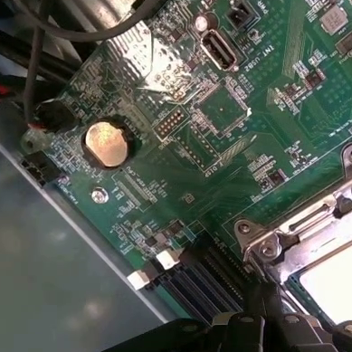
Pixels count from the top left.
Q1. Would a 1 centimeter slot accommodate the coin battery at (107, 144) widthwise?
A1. No

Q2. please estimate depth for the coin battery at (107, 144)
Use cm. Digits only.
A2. 15.1

